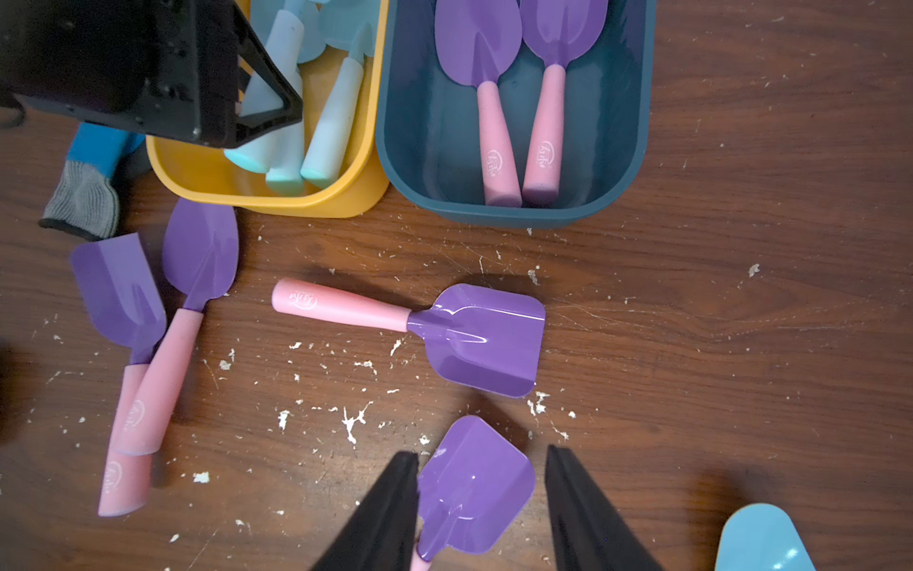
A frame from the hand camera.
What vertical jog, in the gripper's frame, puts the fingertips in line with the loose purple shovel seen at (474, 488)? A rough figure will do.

14cm down

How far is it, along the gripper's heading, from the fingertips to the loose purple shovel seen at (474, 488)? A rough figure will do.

8cm

